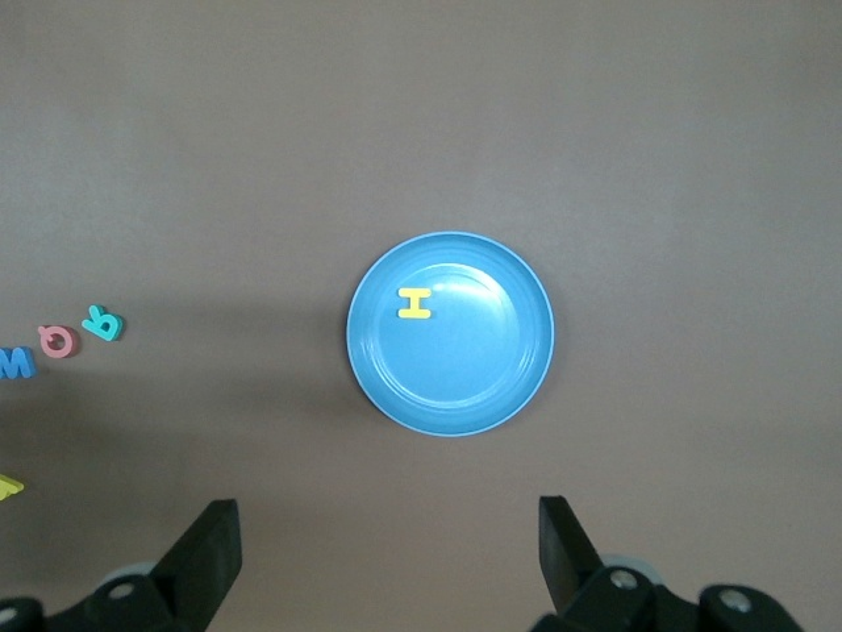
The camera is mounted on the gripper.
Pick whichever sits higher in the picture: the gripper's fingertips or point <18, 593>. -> The gripper's fingertips are higher in the picture.
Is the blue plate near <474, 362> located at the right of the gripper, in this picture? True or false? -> True
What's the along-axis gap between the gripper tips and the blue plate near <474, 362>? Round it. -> Ignoring sideways offset, the blue plate near <474, 362> is ahead of the fingertips along the gripper's axis by 0.34 m.
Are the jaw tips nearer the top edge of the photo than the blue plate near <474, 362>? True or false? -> False.
